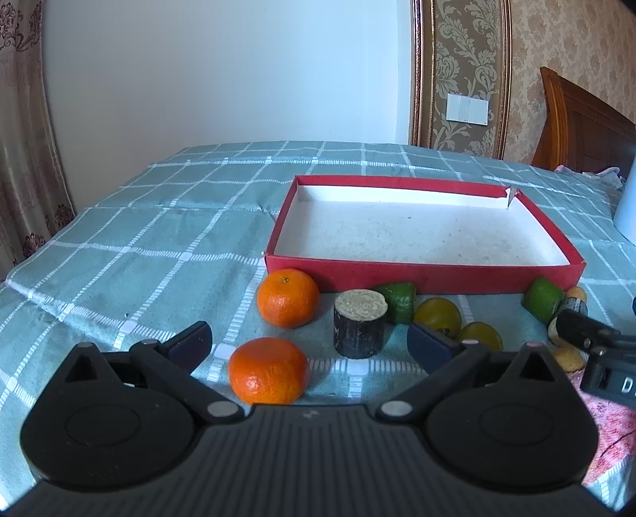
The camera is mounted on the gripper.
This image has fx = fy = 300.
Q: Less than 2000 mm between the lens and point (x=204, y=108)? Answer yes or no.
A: Yes
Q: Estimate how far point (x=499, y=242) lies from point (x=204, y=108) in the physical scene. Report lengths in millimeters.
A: A straight line from point (x=204, y=108) to point (x=499, y=242) would be 862 mm long.
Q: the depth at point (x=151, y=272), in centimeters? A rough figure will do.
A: From the viewpoint of this photo, point (x=151, y=272) is 27 cm away.
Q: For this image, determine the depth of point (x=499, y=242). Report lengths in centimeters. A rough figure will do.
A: From the lens, point (x=499, y=242) is about 30 cm away.
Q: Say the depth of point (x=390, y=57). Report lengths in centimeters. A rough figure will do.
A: The distance from the camera to point (x=390, y=57) is 77 cm.
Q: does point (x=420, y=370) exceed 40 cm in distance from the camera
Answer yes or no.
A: No
